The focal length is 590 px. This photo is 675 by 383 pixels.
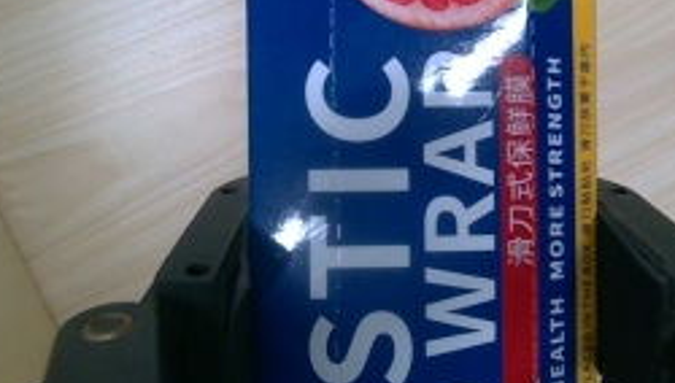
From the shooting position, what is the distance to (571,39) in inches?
3.24

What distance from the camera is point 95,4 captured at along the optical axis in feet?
0.86

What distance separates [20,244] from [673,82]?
34.6 cm

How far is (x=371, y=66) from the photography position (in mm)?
82

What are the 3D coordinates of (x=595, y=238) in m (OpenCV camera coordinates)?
(0.037, 0.007, 0.083)

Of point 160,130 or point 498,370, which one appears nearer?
point 498,370

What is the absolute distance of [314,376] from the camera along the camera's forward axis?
0.08 m

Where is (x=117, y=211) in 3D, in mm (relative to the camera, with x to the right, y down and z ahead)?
(-102, 9, 276)

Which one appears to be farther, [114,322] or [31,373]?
[31,373]

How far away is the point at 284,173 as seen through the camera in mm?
83

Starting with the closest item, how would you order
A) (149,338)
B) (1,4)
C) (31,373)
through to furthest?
(149,338)
(31,373)
(1,4)

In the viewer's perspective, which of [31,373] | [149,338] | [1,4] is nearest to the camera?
[149,338]

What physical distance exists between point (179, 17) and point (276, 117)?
21.0cm

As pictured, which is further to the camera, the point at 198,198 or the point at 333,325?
the point at 198,198

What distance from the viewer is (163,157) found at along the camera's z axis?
0.28 meters

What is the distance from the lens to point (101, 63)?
0.874 feet

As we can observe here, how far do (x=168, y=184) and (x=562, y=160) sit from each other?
225 mm

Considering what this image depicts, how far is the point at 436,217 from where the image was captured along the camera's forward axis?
82 mm

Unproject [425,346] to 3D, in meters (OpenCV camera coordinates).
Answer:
(0.012, 0.022, 0.082)

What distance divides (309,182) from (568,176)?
0.04m

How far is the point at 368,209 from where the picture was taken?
0.08 meters

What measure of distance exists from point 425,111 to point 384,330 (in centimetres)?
3.1
